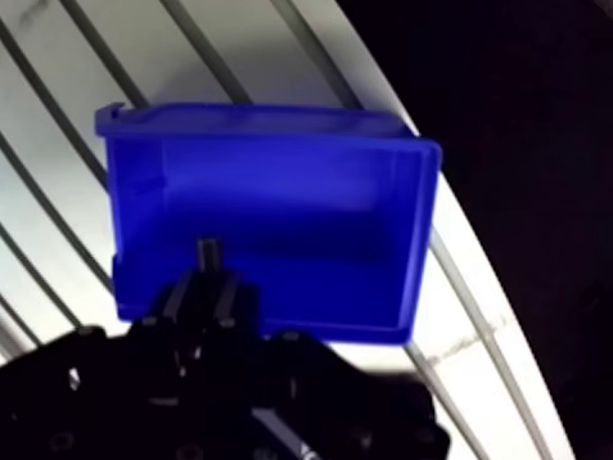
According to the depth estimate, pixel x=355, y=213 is 28.9 cm from the camera.
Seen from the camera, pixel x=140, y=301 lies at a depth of 25.0 cm.
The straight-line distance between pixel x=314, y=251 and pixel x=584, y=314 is 143.2 cm.
